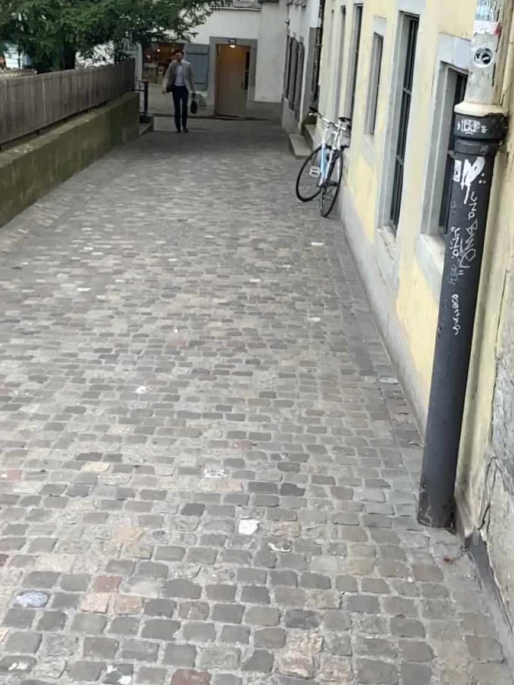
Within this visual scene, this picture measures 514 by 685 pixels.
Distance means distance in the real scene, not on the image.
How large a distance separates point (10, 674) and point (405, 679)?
0.99 m

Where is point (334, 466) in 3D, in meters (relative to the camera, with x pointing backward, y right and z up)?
(-3.66, 0.29, -0.47)

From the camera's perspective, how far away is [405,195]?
16.0 ft

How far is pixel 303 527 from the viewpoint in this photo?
3.18 m

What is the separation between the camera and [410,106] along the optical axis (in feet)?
15.9

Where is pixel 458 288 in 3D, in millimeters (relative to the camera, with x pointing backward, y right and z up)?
(-3106, 650, 177)

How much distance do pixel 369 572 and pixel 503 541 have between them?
510 millimetres

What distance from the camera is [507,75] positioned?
264 cm

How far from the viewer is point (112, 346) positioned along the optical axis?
4947mm

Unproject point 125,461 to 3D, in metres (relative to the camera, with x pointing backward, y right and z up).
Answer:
(-3.65, -0.50, -0.46)

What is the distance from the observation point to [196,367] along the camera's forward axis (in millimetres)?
4681

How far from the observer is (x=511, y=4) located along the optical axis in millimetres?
2593

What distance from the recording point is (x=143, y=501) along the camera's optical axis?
3.33 metres

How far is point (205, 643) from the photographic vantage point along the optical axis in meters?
2.55
